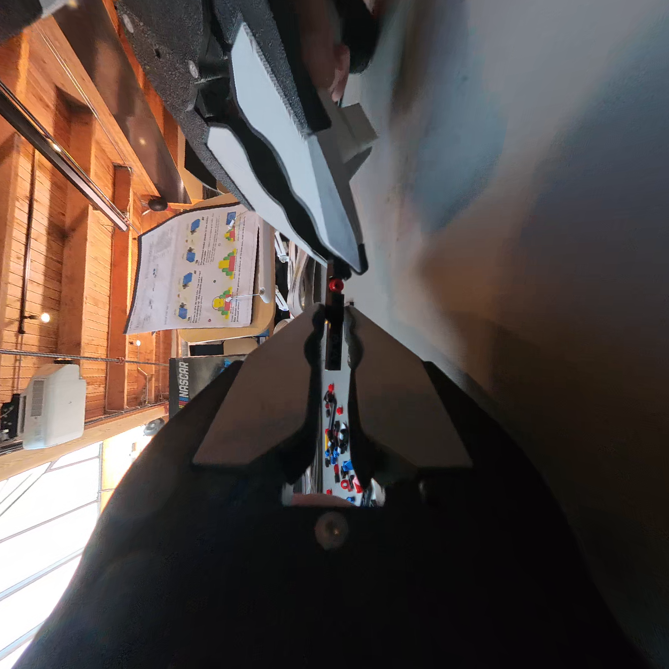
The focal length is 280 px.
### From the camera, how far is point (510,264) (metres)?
0.080

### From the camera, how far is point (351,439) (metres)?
0.079

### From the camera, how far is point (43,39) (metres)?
3.364

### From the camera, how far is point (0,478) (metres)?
2.298

